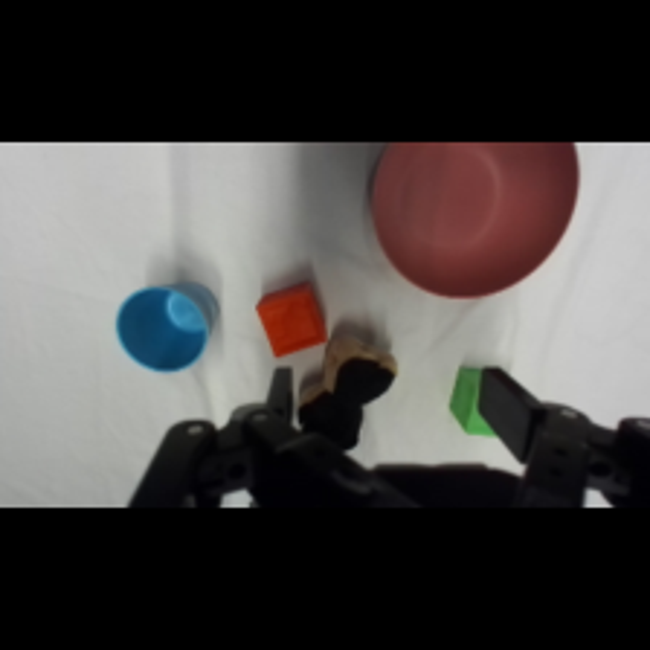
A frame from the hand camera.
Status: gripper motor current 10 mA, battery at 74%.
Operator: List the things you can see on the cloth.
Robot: Cup, bowl, red block, green block, black-and-tan object
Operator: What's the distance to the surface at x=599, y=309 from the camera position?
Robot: around 39.6 centimeters
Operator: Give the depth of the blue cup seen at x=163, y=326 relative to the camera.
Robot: around 37.0 centimeters
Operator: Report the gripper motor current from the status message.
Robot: The gripper motor current is 10 mA.
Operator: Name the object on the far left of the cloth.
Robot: A blue cup
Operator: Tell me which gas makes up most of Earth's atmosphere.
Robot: Nitrogen makes up most of Earth's atmosphere.
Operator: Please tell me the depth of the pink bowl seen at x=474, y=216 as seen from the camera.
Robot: around 36.0 centimeters
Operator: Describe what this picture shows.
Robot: A robot gripper is above a white cloth holding a blue cup, a pinkish-red bowl, a red block, a green block and a black-and-tan object.
